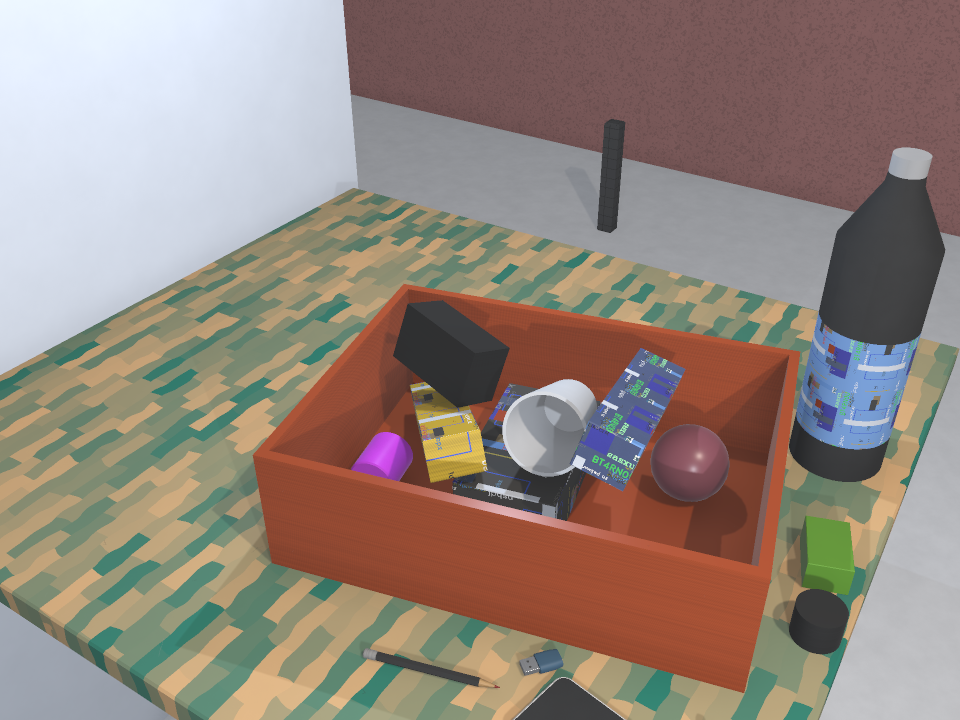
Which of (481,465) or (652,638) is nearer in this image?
(652,638)

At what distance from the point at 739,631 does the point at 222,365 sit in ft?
2.145

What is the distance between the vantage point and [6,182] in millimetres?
993

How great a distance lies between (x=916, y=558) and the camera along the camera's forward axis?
1.769 meters

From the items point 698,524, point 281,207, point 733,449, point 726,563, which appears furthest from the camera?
point 281,207

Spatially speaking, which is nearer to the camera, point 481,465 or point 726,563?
point 726,563

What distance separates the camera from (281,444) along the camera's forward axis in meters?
0.766

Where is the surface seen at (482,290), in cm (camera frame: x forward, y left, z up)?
(121.2, -0.3, 9.0)

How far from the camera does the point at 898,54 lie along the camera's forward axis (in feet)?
9.149

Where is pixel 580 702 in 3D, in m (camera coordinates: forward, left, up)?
(0.679, -0.073, -0.249)

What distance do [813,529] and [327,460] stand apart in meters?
0.432

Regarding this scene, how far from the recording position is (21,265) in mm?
1036

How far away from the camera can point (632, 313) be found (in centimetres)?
116.1

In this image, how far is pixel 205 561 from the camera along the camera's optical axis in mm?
810

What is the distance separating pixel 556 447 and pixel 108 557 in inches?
15.88

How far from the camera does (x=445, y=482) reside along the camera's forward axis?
89.1 centimetres

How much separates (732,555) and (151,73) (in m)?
0.848
